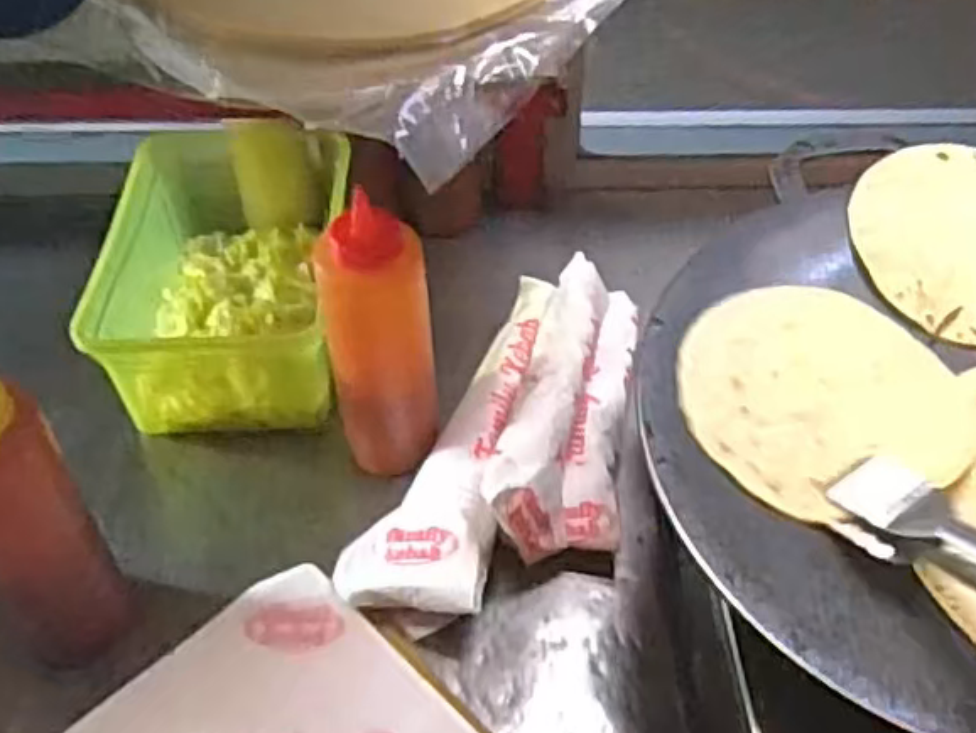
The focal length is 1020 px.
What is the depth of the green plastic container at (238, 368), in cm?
71.9
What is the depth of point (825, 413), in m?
0.507
